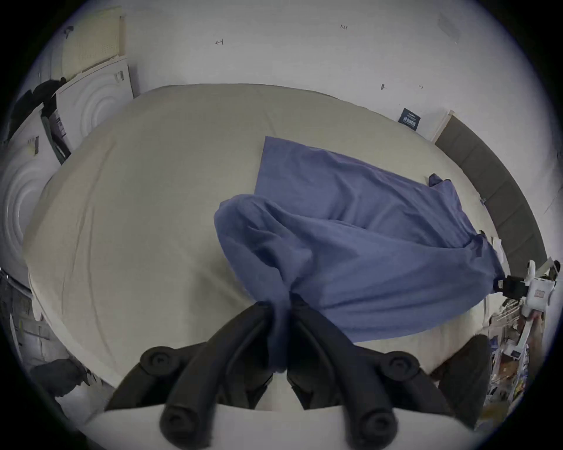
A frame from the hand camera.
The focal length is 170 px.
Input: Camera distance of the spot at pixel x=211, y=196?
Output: I'd estimate 21.6 cm.
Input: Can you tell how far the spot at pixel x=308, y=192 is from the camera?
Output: The camera is 23.0 cm from the spot at pixel x=308, y=192.
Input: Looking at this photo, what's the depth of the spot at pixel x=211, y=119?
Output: That's 34.2 cm.
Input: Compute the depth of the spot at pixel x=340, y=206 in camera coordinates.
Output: That's 22.5 cm.
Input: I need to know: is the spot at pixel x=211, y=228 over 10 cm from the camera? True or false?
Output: true
